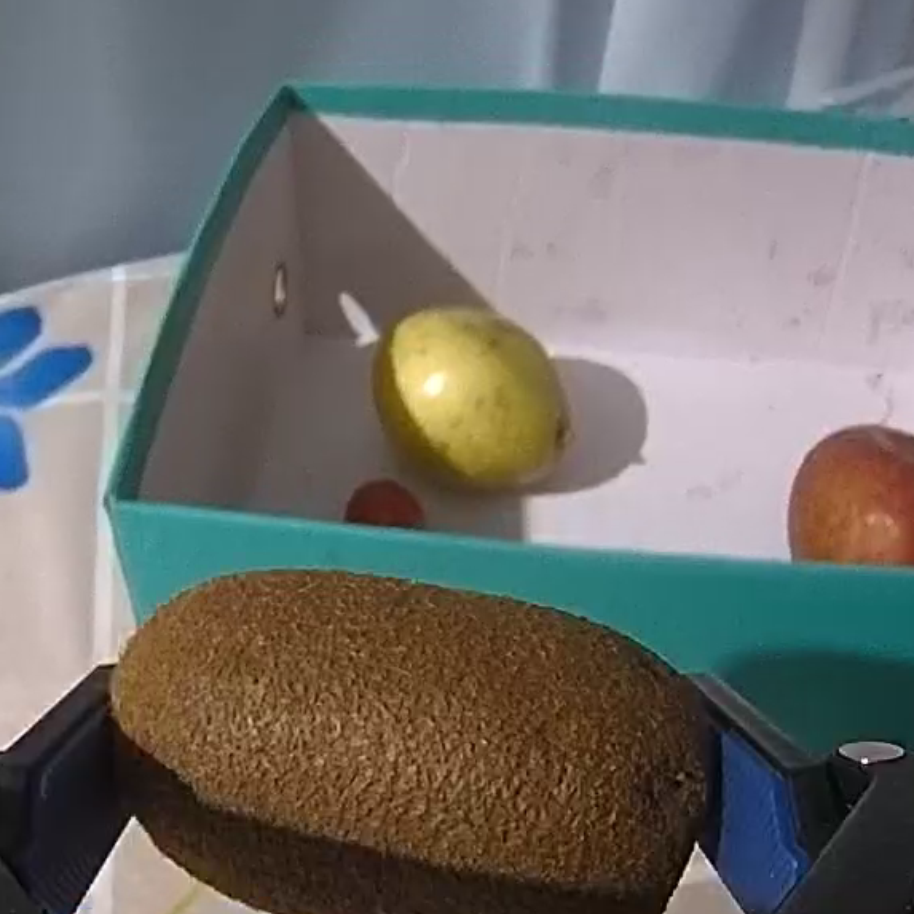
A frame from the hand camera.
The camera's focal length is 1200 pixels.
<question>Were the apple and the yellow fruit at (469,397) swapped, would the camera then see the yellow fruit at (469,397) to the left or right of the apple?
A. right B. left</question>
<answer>A</answer>
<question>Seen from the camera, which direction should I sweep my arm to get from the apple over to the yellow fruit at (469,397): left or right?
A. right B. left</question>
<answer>B</answer>
